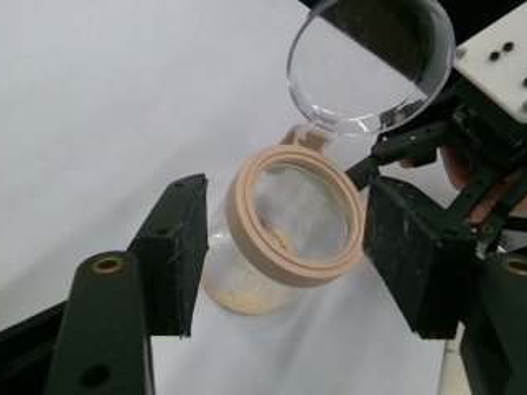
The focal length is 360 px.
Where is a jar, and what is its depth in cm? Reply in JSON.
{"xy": [287, 226], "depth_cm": 29.6}
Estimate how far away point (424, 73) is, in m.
0.181
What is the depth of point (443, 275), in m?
0.073
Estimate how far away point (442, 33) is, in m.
0.164
